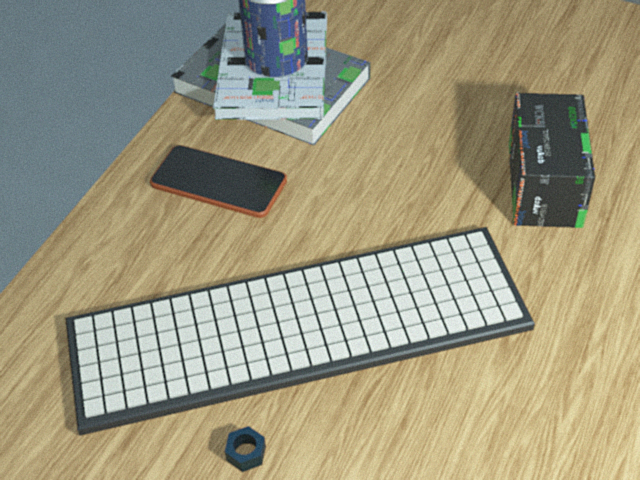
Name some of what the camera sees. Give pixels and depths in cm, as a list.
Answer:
- box (550, 160): 101.6 cm
- phone (219, 181): 110.8 cm

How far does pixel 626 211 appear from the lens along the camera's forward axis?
3.508ft

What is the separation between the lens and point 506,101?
119.1 centimetres

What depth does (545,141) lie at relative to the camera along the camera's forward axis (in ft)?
3.395

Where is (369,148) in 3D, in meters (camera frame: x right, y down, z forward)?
(0.056, -0.104, 1.146)

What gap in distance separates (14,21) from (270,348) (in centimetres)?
184.1

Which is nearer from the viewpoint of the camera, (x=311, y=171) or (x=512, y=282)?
(x=512, y=282)

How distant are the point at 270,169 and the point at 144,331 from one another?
0.251 meters

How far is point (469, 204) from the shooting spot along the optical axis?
1.084 meters

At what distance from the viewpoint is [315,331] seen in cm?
95.8

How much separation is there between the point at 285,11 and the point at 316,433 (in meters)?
0.464

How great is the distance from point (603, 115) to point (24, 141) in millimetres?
1438

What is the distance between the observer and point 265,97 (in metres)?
1.146

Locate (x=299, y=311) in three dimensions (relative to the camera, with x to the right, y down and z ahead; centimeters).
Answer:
(-2.0, 6.9, 97.4)

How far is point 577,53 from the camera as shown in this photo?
124.6 cm

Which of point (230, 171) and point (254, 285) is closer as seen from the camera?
point (254, 285)

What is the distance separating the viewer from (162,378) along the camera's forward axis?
0.928 meters

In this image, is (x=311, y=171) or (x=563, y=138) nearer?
(x=563, y=138)
